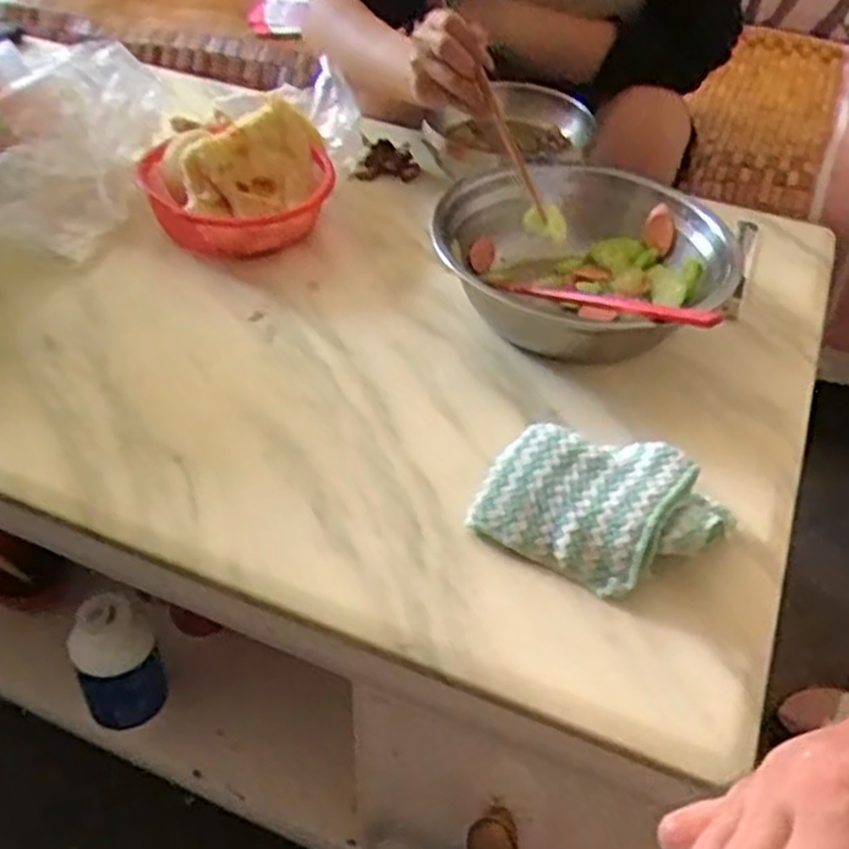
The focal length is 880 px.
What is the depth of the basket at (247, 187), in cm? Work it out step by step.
Opposite edges: (156, 218), (328, 154)
Actual span ≈ 16.9 cm
Apparent span = √((328 - 156)² + (218 - 154)²) = 184 px
Depth = focal length · actual span / apparent span = 880 · 16.9 / 184 = 80.8 cm
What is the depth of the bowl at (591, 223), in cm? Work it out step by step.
Opposite edges: (440, 259), (743, 259)
Actual span ≈ 25.9 cm
Apparent span = 743 - 440 = 303 px
Depth = focal length · actual span / apparent span = 880 · 25.9 / 303 = 75.2 cm
